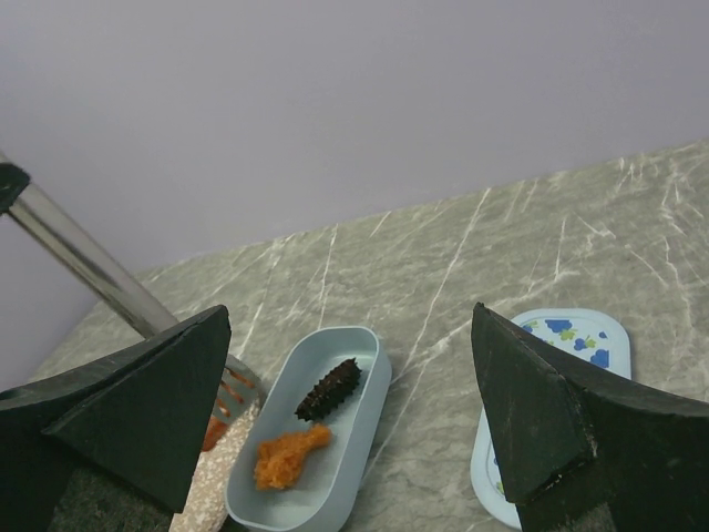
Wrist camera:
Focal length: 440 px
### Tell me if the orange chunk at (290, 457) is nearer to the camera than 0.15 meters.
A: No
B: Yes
A

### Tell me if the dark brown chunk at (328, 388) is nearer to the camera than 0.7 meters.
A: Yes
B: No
A

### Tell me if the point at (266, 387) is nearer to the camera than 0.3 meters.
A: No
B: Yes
A

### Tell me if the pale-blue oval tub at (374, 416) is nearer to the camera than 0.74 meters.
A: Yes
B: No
A

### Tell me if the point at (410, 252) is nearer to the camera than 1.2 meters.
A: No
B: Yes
B

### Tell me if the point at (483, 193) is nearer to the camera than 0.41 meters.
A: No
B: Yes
A

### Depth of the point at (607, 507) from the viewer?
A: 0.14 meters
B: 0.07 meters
B

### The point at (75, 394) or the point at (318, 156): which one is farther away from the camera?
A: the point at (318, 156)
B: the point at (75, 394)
A

